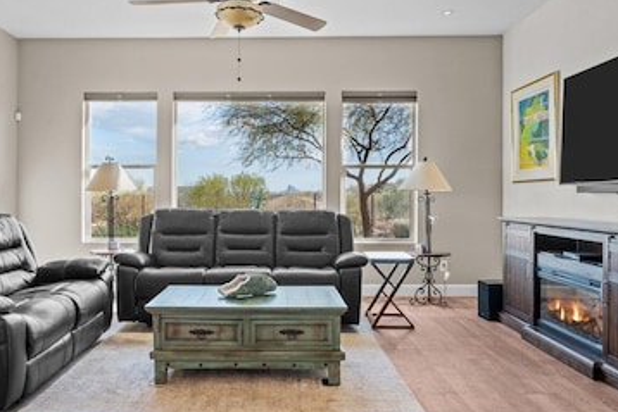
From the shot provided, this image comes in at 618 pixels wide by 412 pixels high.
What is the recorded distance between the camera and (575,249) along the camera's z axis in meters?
4.27

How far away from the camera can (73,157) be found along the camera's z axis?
620 centimetres

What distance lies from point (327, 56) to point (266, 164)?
1367 mm

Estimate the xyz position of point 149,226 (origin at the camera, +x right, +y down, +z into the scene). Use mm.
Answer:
(-1524, 195, 5340)

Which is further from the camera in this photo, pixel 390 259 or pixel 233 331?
pixel 390 259

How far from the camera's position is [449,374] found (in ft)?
12.0

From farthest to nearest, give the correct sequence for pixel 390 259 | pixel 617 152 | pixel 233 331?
pixel 390 259 > pixel 617 152 > pixel 233 331

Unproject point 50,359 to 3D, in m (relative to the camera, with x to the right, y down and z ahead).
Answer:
(-1.51, 0.90, 3.26)

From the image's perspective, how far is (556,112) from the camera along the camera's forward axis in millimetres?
5114

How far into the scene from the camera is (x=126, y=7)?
512 centimetres

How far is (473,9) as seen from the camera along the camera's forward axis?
17.8 feet

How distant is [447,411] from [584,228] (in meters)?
1.58

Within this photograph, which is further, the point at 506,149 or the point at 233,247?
the point at 506,149

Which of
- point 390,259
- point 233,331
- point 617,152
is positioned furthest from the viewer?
point 390,259

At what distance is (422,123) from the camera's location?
634 centimetres

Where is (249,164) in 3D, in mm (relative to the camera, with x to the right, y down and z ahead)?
(-676, -465, 6343)

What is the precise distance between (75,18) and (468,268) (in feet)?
15.9

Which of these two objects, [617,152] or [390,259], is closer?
[617,152]

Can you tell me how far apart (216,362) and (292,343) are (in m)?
0.46

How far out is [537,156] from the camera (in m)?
5.47

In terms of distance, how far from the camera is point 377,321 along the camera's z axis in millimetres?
5015

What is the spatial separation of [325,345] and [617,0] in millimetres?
3224

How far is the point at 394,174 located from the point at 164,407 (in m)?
4.12
